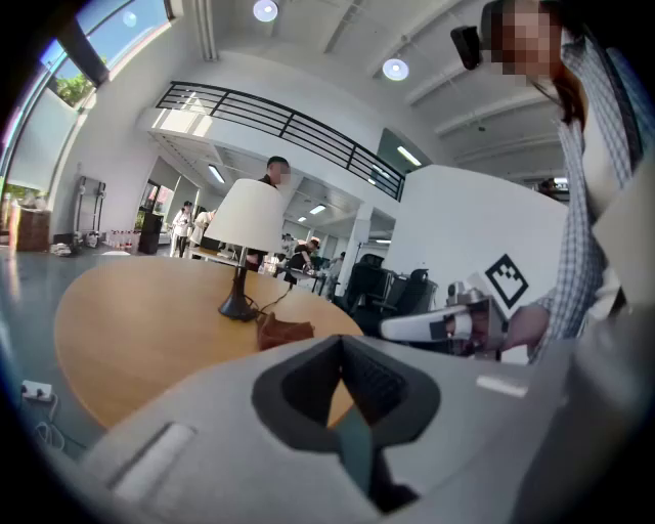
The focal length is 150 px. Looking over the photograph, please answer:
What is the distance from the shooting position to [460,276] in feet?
5.496

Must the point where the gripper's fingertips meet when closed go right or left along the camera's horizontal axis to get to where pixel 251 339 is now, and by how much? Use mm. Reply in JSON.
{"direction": "left", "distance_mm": 189}

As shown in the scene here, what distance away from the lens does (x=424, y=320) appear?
0.145m

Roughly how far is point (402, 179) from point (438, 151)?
6.059 ft

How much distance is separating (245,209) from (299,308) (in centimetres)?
40.8

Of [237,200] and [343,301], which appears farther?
[343,301]

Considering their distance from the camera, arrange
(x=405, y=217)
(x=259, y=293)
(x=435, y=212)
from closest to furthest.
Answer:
(x=259, y=293)
(x=435, y=212)
(x=405, y=217)

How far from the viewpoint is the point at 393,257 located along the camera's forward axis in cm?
295.6

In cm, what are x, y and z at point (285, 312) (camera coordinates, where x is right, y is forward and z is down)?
(-16.5, 49.7, 17.9)

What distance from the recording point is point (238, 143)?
6.481ft

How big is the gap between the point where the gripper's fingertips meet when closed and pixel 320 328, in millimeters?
393

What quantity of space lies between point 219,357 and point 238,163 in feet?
13.302

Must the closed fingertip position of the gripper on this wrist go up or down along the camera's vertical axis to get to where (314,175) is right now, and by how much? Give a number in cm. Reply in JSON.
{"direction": "up", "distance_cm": 156.6}

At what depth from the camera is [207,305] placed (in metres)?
0.345

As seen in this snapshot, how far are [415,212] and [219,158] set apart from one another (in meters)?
4.097

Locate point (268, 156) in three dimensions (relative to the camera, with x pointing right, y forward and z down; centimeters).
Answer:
(-109.4, 219.9, -176.5)

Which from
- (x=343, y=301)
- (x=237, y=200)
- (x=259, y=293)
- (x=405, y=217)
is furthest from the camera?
(x=405, y=217)

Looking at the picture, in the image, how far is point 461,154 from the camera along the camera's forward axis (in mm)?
3422

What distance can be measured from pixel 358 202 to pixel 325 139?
145.4 centimetres

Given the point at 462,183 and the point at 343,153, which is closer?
the point at 462,183

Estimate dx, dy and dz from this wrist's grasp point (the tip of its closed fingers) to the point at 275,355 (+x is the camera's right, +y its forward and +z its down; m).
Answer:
(-0.039, -0.038, -0.002)

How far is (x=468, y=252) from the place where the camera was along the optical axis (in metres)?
1.646

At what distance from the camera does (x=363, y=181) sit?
2.880 metres

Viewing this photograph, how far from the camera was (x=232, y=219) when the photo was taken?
298mm

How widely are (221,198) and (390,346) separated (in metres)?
6.320

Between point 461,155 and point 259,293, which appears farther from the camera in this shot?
point 461,155

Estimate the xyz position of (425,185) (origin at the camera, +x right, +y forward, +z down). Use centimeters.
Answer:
(182.5, 263.2, -149.0)
